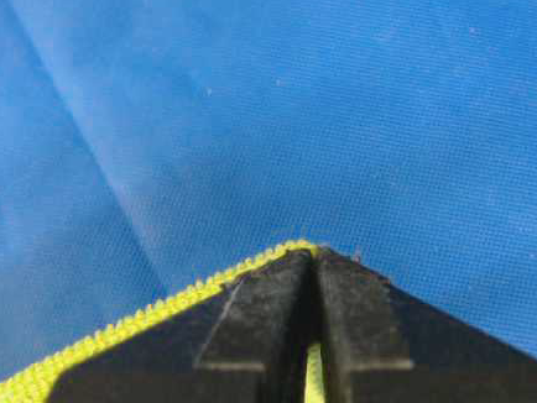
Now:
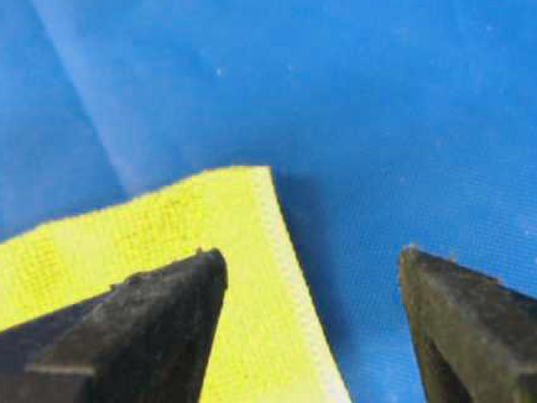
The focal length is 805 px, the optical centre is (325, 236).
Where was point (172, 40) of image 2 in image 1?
[163, 63]
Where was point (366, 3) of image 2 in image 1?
[350, 13]
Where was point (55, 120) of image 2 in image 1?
[53, 148]
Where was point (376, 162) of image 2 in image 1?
[367, 168]
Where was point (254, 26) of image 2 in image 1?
[241, 44]
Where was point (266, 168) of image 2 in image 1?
moved
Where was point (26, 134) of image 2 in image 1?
[27, 163]
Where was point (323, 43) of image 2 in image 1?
[309, 56]
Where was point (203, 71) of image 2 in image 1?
[194, 91]
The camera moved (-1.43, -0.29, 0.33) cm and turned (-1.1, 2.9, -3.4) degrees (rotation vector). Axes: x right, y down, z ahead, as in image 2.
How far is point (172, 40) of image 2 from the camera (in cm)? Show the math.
In image 1: (163, 63)
Lens distortion: small
With the camera's turn undone = (163, 63) rotated by (1.1, -2.9, 3.4) degrees = (131, 34)
Disparity in x = 131 - 172 = -41 px
Pixels from centre = 131 - 325 = -194 px
Depth = (focal length * move right - pixels from centre * move ahead) / disparity = (805 * (-1.43) - (-194) * 0.33) / (-41) = (-1151.15 - (-64.02)) / (-41) = -1087.13 / (-41) = 26.5 cm
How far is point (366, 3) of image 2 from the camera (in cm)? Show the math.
In image 1: (350, 13)
Lens distortion: small
With the camera's turn undone = (350, 13) rotated by (1.1, -2.9, 3.4) degrees = (323, -3)
Disparity in x = 323 - 366 = -43 px
Pixels from centre = 323 - 325 = -2 px
Depth = (focal length * move right - pixels from centre * move ahead) / disparity = (805 * (-1.43) - (-2) * 0.33) / (-43) = (-1151.15 - (-0.66)) / (-43) = -1150.49 / (-43) = 26.8 cm
